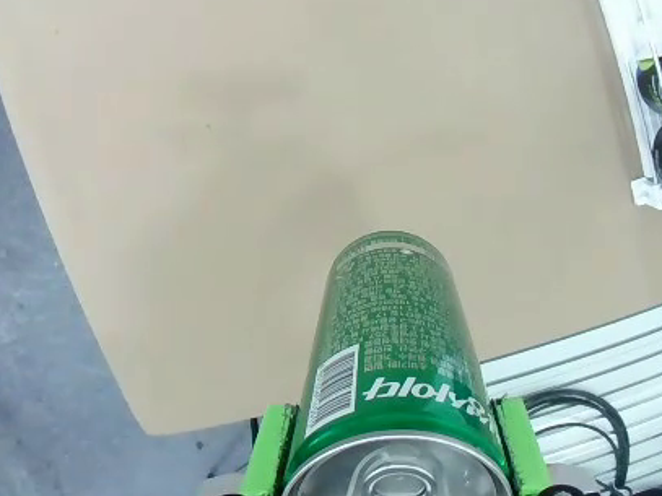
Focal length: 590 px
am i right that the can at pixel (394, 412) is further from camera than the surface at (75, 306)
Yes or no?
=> No.
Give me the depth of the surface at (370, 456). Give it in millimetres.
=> About 113mm.
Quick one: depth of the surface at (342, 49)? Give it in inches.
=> About 16.6in.
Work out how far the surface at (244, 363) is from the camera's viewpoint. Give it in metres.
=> About 0.503m.
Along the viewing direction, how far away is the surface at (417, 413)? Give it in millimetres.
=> About 110mm.
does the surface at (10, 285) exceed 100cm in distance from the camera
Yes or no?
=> Yes.
